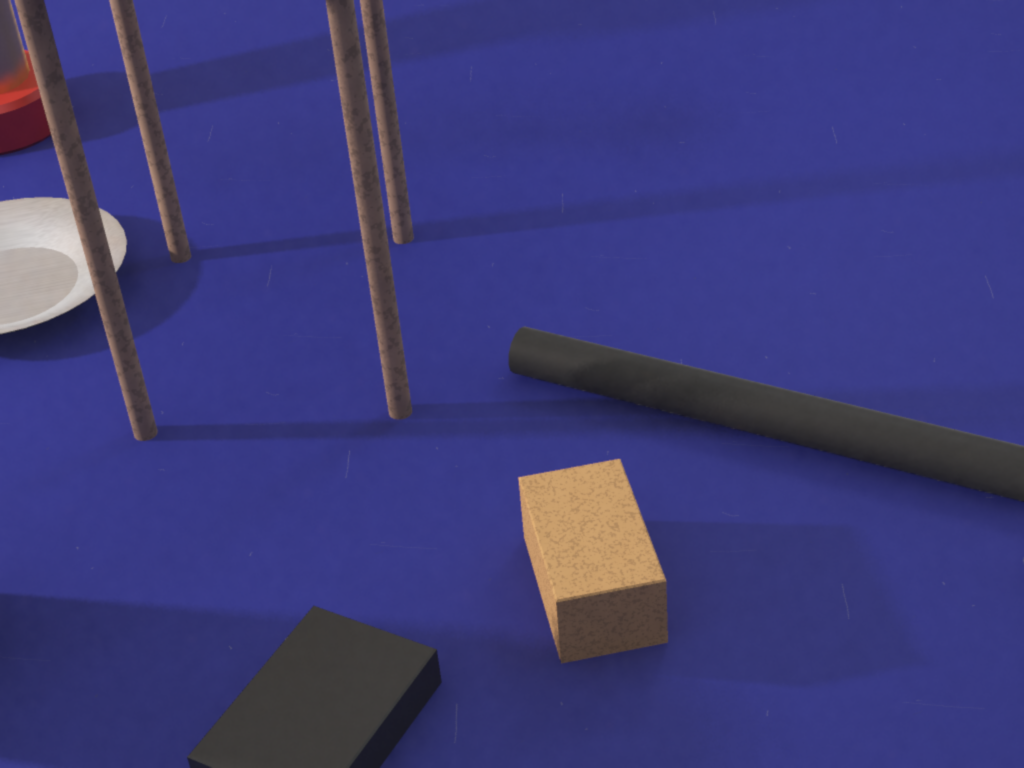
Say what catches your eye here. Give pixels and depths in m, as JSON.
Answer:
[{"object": "box", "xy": [593, 561], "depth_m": 0.727}]

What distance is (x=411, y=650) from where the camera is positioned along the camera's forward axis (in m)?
0.717

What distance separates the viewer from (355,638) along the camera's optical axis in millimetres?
724

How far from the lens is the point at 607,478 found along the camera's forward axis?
2.517 ft

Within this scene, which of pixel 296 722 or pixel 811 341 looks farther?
pixel 811 341

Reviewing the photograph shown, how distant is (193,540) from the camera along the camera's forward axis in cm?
81.3

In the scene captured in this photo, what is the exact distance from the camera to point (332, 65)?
1183 millimetres

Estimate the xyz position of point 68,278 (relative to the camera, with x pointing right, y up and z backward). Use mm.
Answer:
(-256, 61, -991)

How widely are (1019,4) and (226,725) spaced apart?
0.780 metres

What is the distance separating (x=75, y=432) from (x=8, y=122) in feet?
1.011

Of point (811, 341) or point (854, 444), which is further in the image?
point (811, 341)

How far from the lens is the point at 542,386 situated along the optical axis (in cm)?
88.5

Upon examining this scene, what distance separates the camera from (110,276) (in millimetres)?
814

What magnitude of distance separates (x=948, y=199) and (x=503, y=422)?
0.314 m

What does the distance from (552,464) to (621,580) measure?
0.130m

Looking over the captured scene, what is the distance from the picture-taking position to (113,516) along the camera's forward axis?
0.831 meters

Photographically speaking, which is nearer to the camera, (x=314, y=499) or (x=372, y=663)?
(x=372, y=663)

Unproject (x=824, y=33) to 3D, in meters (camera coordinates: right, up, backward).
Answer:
(0.212, 0.238, -1.166)
